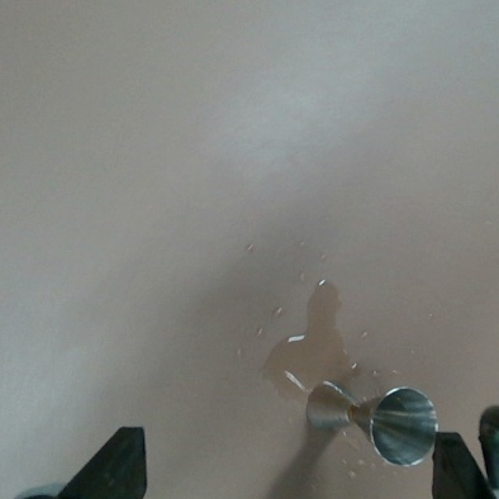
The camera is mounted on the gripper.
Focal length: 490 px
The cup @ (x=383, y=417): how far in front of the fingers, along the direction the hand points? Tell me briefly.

The cup @ (x=383, y=417): 0.148 m.

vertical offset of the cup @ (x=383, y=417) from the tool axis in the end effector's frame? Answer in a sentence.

Move the gripper 0.046 m down.

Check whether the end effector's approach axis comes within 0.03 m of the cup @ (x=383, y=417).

No.

